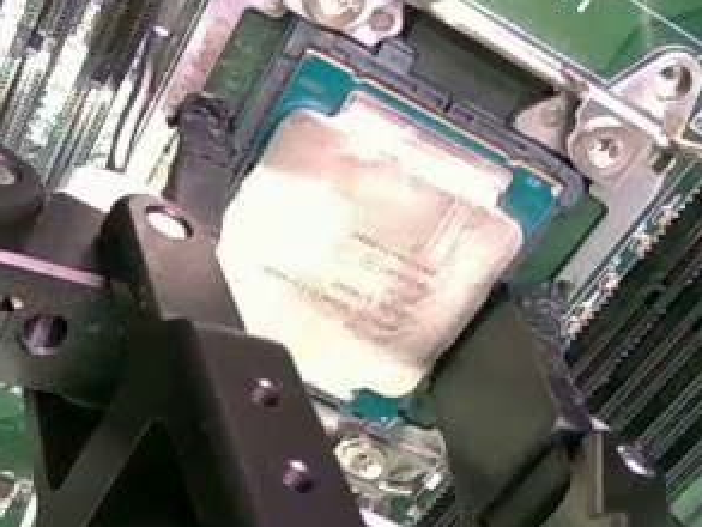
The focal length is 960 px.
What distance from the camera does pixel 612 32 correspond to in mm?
144

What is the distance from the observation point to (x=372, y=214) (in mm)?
145

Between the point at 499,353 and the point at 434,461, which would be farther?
the point at 434,461

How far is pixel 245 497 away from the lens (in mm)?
72

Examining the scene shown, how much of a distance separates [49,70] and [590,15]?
0.260ft

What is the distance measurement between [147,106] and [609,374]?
0.303 ft

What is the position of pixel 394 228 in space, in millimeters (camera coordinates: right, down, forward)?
(6, -5, 147)

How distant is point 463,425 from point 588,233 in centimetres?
3.8

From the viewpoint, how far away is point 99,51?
0.453 ft

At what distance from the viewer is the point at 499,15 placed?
14.1 centimetres

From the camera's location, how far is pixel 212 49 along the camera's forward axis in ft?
0.460

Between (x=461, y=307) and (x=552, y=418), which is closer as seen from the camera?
(x=552, y=418)

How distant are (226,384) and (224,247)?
0.217 ft

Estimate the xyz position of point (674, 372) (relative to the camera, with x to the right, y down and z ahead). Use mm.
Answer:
(57, 19, 172)

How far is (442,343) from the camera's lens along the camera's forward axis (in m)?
0.159

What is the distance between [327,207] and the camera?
145mm

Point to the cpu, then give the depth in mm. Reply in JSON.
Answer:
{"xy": [355, 238], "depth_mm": 148}

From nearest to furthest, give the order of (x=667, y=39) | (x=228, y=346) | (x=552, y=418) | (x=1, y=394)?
(x=228, y=346), (x=552, y=418), (x=667, y=39), (x=1, y=394)
